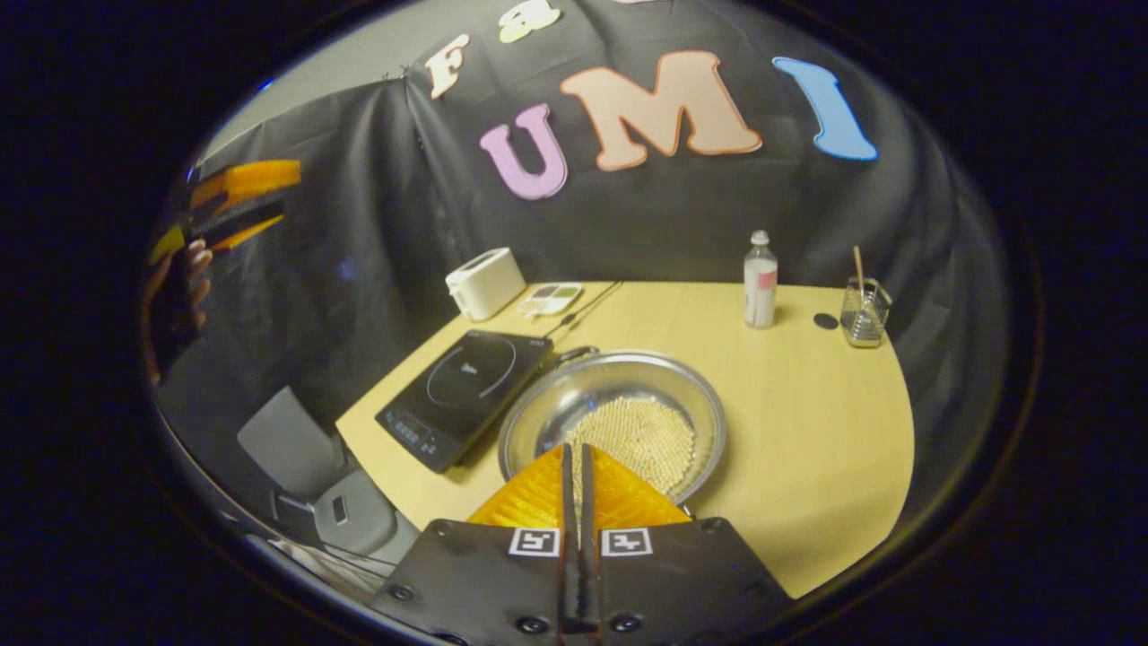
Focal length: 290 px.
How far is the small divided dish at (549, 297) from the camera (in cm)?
82.8
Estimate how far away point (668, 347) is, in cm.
51.6
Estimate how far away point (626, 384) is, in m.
0.41
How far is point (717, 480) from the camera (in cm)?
27.3
